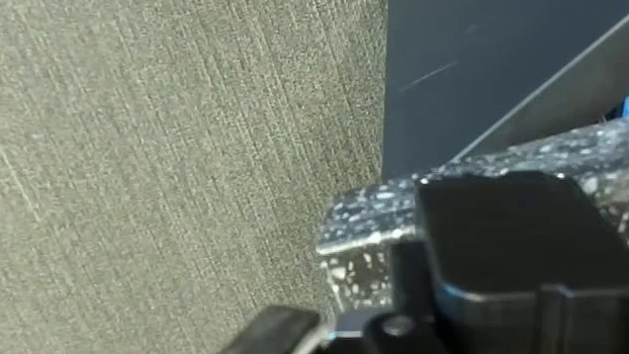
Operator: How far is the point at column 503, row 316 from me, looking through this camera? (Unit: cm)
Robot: It's about 12.7cm away.
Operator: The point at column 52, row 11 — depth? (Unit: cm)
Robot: Roughly 108.2cm.
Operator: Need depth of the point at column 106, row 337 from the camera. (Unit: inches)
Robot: That's 50.6in.
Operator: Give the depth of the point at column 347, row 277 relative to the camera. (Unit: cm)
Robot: That's 19.7cm.
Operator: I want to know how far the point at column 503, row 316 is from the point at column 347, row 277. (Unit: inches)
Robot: Just about 2.9in.
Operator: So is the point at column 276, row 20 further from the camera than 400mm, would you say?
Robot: yes
